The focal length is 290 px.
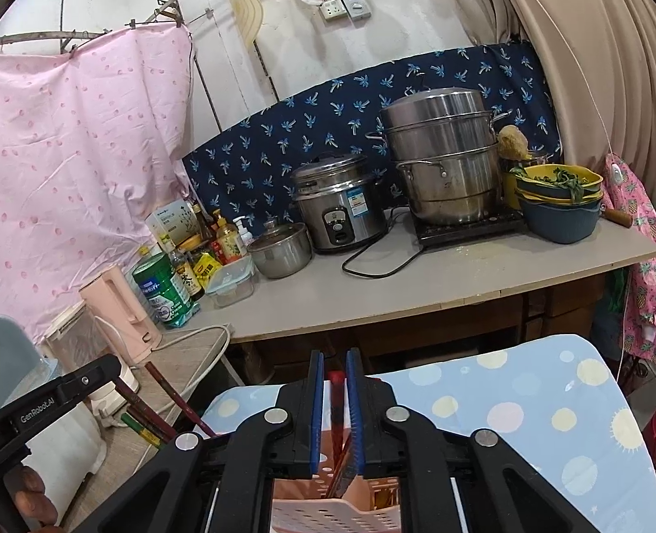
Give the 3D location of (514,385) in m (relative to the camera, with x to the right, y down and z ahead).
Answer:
(0.247, 0.153, 0.299)

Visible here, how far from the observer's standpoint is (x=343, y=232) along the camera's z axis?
2.557 feet

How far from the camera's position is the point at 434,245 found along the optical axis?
0.681 metres

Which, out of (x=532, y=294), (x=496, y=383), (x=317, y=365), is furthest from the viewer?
(x=532, y=294)

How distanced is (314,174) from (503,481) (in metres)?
0.767

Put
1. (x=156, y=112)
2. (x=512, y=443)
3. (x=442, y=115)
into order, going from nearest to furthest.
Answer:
(x=512, y=443) < (x=442, y=115) < (x=156, y=112)

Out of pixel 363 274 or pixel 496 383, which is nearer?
pixel 496 383

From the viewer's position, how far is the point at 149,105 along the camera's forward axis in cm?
81.3

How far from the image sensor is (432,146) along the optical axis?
56.1cm

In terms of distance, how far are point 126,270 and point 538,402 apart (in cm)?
105.7

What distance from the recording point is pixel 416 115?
545mm

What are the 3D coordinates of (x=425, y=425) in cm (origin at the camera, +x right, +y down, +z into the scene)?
(2.6, 4.2, 6.5)

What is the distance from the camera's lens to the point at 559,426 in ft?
0.697

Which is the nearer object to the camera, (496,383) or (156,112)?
(496,383)

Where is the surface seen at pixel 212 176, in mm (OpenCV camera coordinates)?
(-479, -379, 1094)

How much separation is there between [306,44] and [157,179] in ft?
2.536

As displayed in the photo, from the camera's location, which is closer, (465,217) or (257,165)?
(465,217)

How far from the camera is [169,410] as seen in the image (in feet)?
1.289

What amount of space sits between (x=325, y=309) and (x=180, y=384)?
331 mm

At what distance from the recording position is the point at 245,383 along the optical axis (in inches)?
27.79

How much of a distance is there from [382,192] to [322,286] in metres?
0.502

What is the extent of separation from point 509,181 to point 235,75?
3.564ft

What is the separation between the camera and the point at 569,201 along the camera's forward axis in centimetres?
41.8
